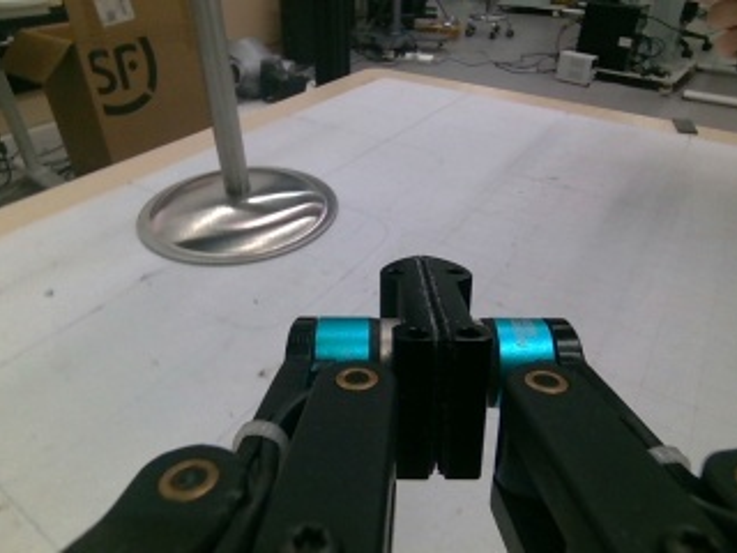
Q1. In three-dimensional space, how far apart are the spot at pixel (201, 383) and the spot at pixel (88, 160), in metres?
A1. About 1.750m.

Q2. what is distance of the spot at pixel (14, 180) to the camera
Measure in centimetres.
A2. The spot at pixel (14, 180) sits about 186.7cm away.

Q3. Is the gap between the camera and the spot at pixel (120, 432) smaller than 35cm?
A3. Yes

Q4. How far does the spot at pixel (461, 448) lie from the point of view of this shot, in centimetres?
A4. That's 7.8cm.

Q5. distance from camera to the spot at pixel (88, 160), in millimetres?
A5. The camera is 1699mm from the spot at pixel (88, 160).

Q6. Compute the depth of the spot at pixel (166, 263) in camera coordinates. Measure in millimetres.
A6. I'd estimate 331mm.

